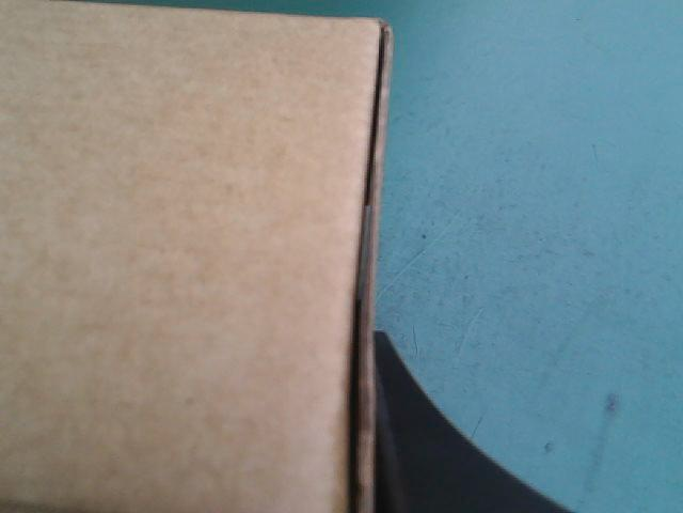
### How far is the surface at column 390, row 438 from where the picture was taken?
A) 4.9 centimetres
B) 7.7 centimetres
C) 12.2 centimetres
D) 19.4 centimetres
B

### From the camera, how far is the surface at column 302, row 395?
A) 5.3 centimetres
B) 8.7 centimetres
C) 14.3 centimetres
B

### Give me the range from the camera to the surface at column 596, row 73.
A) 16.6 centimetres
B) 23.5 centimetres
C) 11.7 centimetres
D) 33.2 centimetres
D

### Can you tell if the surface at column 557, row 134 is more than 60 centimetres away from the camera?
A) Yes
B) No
B

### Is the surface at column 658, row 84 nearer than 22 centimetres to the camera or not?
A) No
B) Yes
A

